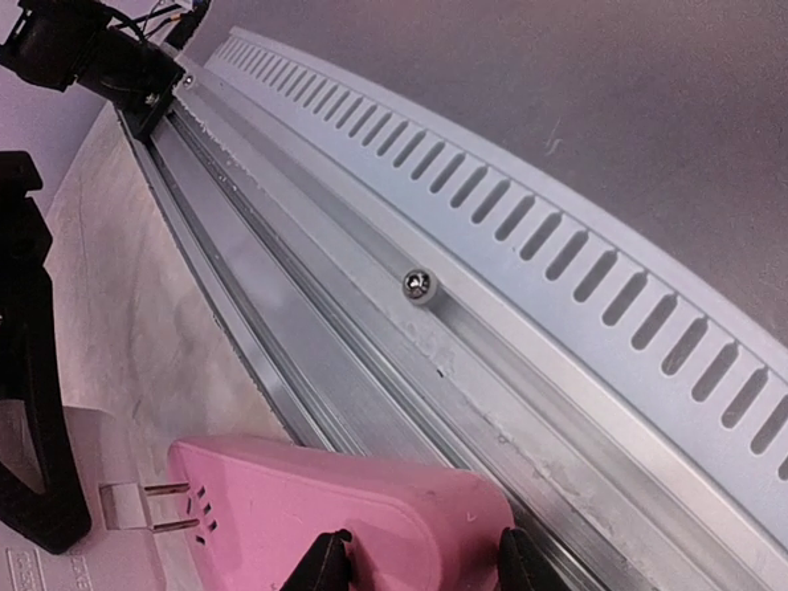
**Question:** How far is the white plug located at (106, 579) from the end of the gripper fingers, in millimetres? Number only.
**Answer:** 86

